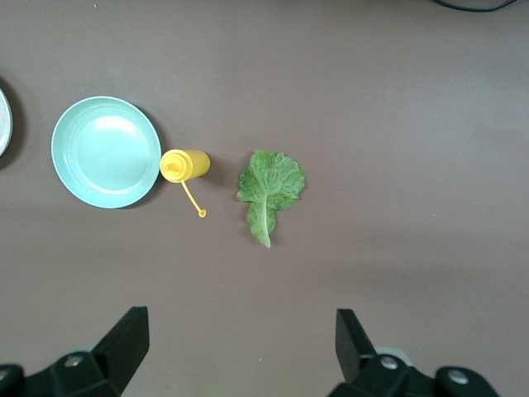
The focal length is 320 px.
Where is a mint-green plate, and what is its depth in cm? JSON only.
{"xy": [105, 142], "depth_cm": 58.3}
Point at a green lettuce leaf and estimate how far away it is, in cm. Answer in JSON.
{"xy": [273, 181], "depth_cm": 58.1}
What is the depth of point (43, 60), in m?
0.57
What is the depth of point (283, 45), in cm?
55.7
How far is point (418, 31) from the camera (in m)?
0.55
